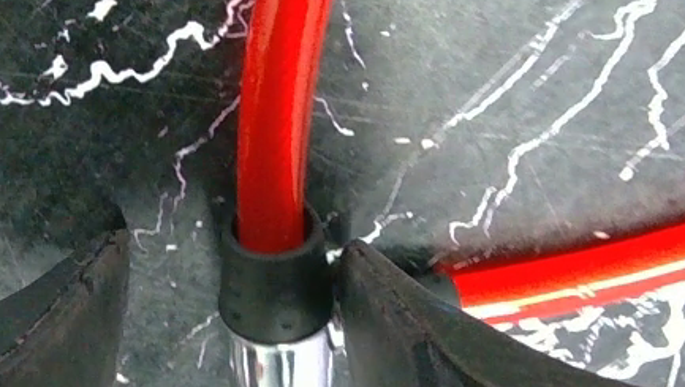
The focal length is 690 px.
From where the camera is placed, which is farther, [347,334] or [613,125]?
[613,125]

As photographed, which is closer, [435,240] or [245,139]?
[245,139]

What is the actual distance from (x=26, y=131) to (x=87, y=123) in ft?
0.039

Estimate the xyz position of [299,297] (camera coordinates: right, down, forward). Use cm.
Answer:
(-0.9, 2.0, 13.3)

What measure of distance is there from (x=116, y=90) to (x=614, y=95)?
0.099 metres

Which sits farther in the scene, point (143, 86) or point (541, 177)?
point (541, 177)

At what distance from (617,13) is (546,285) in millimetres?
63

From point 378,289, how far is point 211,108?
4.7 cm

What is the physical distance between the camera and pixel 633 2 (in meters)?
0.133

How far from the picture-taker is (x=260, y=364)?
140 millimetres

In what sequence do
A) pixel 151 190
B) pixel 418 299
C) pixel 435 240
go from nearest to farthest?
pixel 418 299 < pixel 151 190 < pixel 435 240

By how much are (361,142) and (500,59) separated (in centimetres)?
3.1

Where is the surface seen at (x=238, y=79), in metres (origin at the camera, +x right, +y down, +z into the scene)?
(-0.020, -0.021, 0.126)

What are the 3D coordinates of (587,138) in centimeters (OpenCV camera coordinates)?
(5.0, -1.2, 15.2)

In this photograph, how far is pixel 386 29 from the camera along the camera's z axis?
12.6 cm

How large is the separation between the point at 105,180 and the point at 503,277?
94 millimetres

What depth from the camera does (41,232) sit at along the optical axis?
13.9 centimetres

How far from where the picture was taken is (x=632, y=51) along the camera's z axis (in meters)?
0.140

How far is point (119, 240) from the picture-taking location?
138 millimetres

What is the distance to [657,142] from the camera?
0.156 meters

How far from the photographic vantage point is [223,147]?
0.135m

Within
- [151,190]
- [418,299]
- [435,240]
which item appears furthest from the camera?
[435,240]

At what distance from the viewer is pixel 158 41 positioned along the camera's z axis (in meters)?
0.119
